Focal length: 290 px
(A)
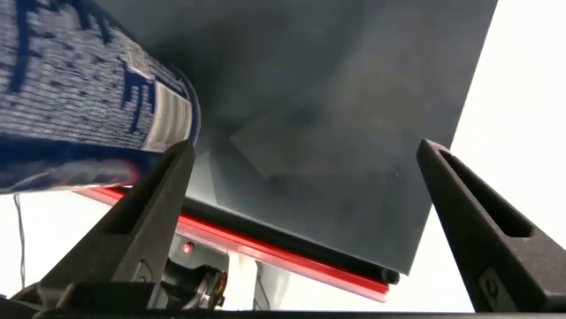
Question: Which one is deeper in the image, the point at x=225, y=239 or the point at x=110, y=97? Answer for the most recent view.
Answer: point at x=225, y=239

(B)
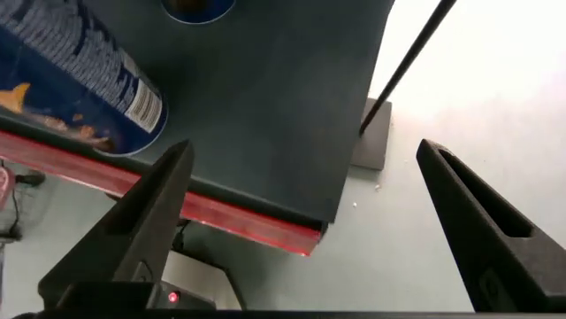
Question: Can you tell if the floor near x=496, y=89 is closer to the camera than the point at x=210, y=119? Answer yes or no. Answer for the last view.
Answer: No.

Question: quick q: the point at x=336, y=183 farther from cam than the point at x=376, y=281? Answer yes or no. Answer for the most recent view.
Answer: No.

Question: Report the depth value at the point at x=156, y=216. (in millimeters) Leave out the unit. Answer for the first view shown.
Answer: 85

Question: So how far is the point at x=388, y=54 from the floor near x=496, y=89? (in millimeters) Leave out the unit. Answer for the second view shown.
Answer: 489

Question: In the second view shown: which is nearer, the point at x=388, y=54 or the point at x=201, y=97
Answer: point at x=201, y=97

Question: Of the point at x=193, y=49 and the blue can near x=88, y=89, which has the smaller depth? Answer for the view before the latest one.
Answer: blue can near x=88, y=89

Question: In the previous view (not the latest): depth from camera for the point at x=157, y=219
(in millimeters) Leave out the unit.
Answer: 86

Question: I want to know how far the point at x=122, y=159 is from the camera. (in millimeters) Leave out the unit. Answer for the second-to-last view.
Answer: 103

